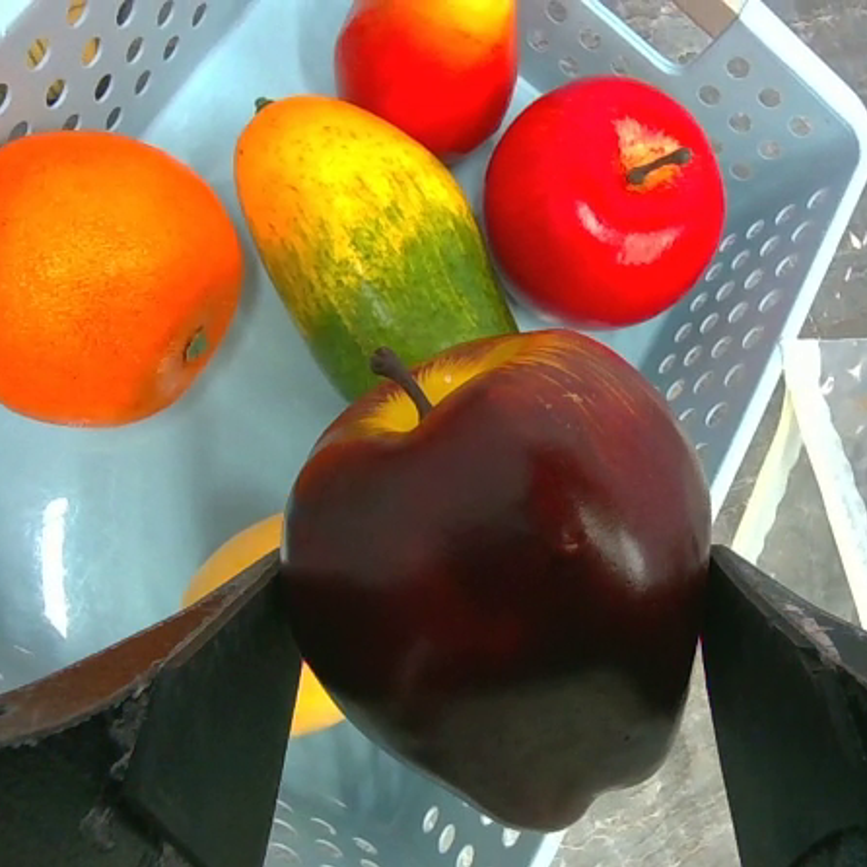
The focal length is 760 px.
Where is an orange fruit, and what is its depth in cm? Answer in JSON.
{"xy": [84, 261], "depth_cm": 17.1}
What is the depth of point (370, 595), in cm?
11.1
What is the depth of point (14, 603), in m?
0.220
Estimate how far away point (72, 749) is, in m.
0.067
